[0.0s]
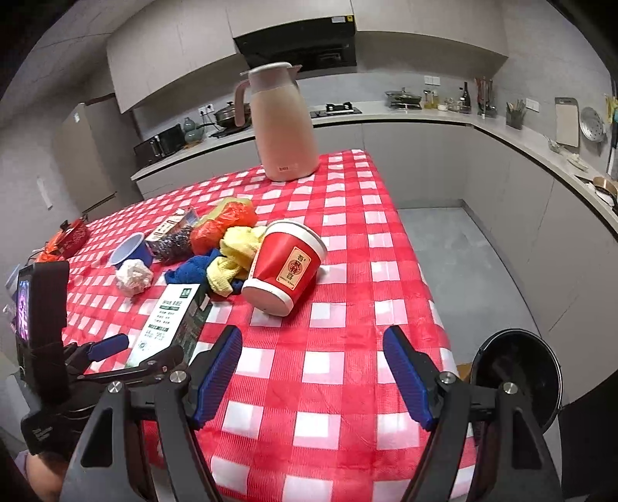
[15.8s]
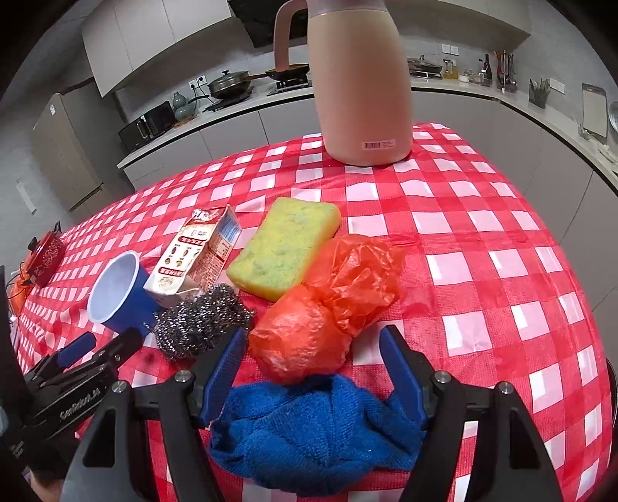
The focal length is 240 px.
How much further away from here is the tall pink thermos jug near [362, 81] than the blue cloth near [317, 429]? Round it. 11 cm.
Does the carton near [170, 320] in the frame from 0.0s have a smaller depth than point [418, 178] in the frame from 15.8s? Yes.
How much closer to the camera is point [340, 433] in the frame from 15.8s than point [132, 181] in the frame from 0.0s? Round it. 171 cm.
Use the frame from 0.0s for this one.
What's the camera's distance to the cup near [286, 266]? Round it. 22 cm.
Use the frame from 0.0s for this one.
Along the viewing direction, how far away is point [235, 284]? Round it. 26 cm.
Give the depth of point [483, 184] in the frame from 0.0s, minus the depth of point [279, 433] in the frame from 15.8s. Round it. 122 cm.
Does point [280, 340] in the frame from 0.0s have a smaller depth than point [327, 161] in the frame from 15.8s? Yes.
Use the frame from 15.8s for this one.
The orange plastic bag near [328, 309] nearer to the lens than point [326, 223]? Yes.
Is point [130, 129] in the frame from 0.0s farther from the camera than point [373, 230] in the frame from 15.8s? Yes.
